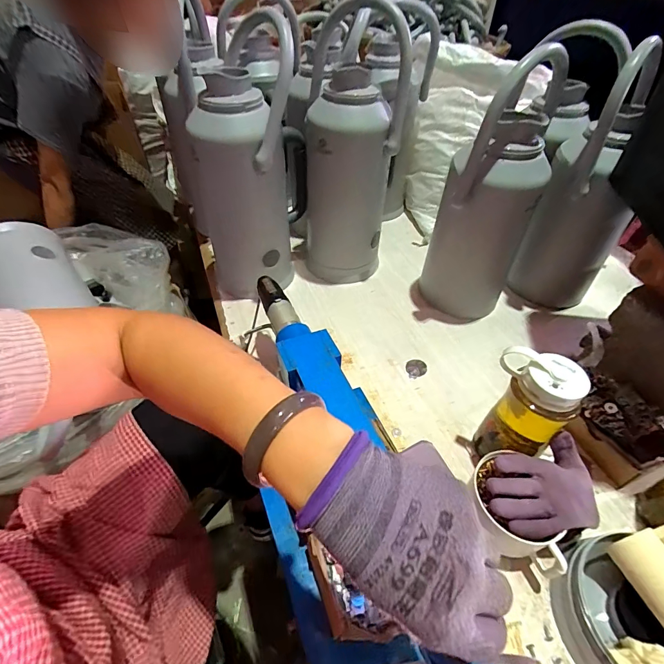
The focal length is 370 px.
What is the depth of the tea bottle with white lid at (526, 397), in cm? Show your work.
Opposite edges: (519, 346), (481, 457)
True size ≈ 15.7 cm
Apparent size = √((519 - 481)² + (457 - 346)²) = 117 px
Depth = focal length × true size / apparent size = 370 × 15.7 / 117 = 49.6 cm
